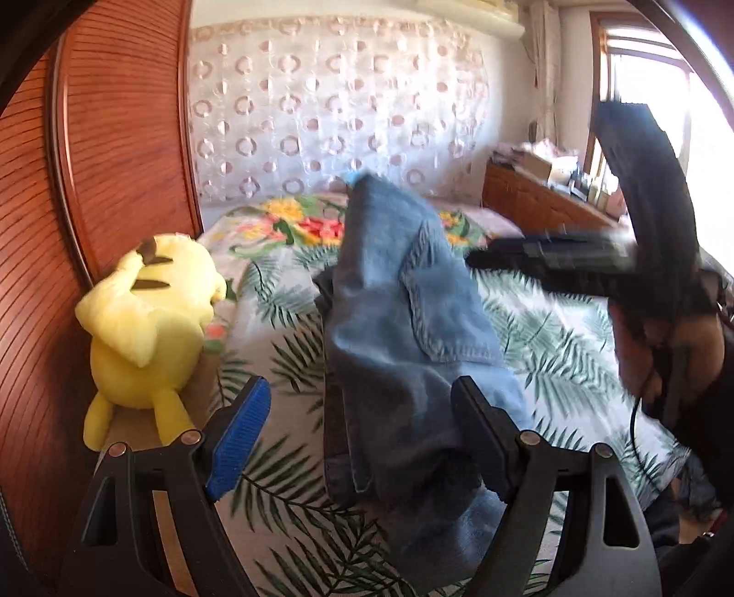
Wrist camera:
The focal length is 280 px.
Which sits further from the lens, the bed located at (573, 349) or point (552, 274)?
The bed located at (573, 349)
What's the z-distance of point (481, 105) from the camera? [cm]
Roughly 160.5 cm
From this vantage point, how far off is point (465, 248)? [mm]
Roughly 1066 mm
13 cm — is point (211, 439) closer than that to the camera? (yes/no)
Yes
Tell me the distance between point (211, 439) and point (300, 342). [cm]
Roughly 20.2 cm
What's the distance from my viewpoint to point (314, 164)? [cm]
Roughly 178.5 cm
